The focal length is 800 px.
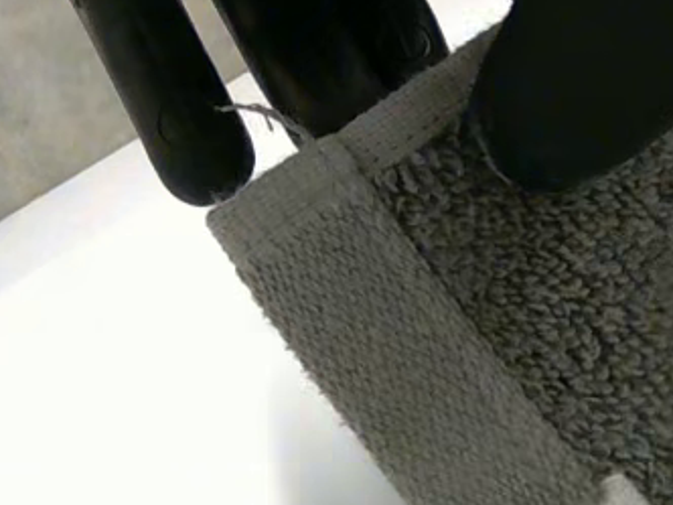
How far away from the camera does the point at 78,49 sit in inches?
24.74

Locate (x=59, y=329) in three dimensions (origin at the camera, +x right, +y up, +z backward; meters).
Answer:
(-0.143, -0.039, -0.439)

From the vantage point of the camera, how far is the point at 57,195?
652 mm

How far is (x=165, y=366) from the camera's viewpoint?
355 millimetres

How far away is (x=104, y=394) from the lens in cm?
36.2

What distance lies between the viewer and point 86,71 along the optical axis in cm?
63.7

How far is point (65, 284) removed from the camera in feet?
1.588

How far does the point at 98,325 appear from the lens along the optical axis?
418mm

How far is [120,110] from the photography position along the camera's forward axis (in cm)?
65.5

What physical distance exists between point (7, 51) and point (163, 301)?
0.326 m

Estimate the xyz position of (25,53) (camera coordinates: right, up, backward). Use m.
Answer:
(-0.235, 0.152, -0.622)

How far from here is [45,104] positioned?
642mm

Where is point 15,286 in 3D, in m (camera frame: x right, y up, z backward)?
(-0.199, -0.020, -0.527)
